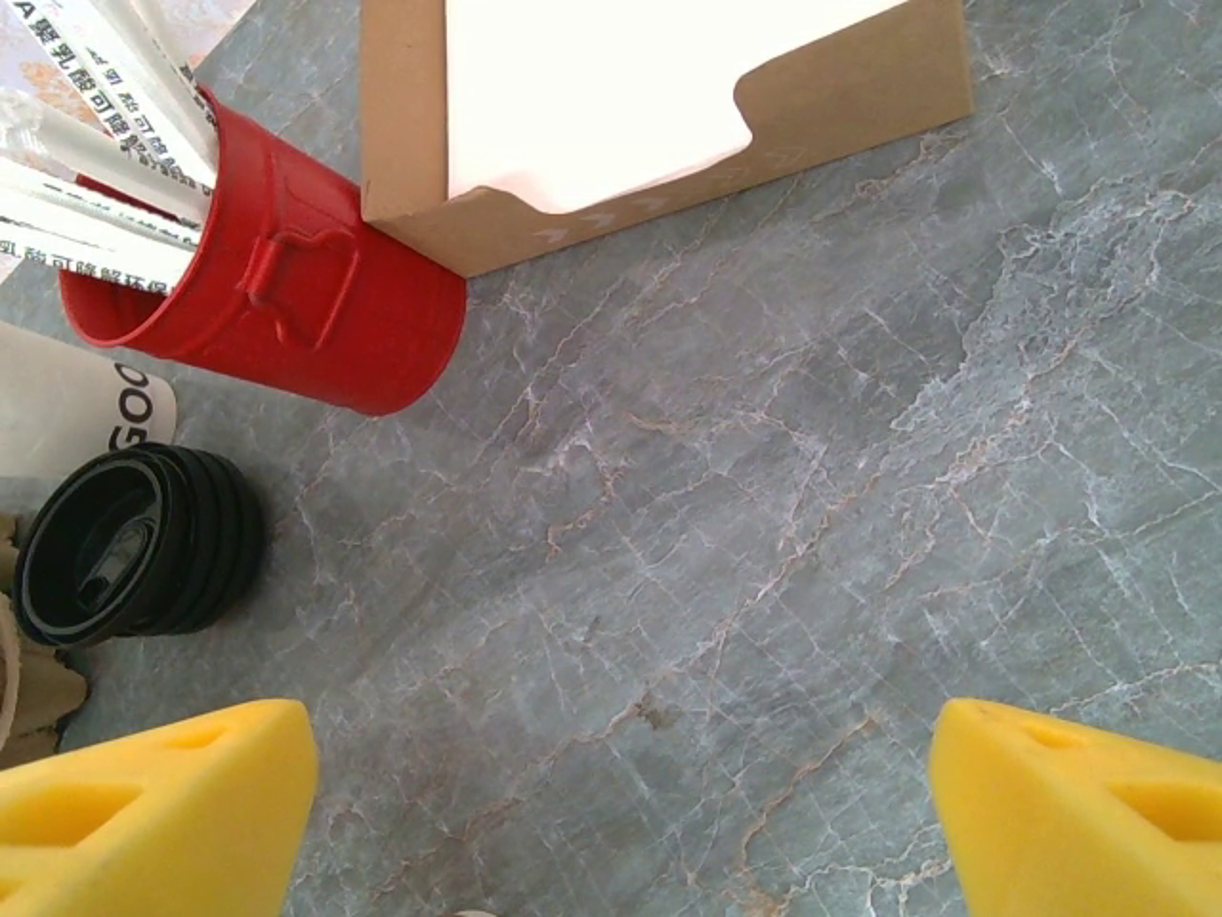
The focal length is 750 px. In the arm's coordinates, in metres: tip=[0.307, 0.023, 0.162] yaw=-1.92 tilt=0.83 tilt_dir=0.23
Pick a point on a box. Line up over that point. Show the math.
Box: at (888, 77)
Going straight down, the gripper lands at: (882, 663)
Offset right in the picture ≈ 0.023 m
Offset up in the picture ≈ 0.163 m
Picture right, in the arm's axes = (cos(yaw), sin(yaw)) = (cos(-1.92), sin(-1.92)) = (-0.342, -0.940)
Picture up, in the arm's axes = (-sin(yaw), cos(yaw)) = (0.940, -0.342)
Move = offset right × picture right + offset up × picture up = 0.023 × (-0.342, -0.940) + 0.163 × (0.940, -0.342) = (0.145, -0.077) m
Target = tip + move = (0.307, 0.023) + (0.145, -0.077) = (0.452, -0.054) m
Distance to move = √(0.145² + (-0.077)²) = 0.164 m
Already lined up (within 0.02 m)? 0.164 ≥ 0.02, so no
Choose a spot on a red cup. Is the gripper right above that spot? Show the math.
Red cup: at (298, 300)
Going straight down, the gripper lands at: (882, 663)
Offset right in the picture ≈ -0.164 m
Offset up in the picture ≈ 0.119 m
Picture right, in the arm's axes = (cos(yaw), sin(yaw)) = (cos(-1.92), sin(-1.92)) = (-0.342, -0.940)
Picture up, in the arm's axes = (-sin(yaw), cos(yaw)) = (0.940, -0.342)
Move = offset right × picture right + offset up × picture up = -0.164 × (-0.342, -0.940) + 0.119 × (0.940, -0.342) = (0.168, 0.113) m
Target = tip + move = (0.307, 0.023) + (0.168, 0.113) = (0.475, 0.136) m
Distance to move = √(0.168² + 0.113²) = 0.202 m
Lined up (within 0.02 m)? 0.202 ≥ 0.02, so no
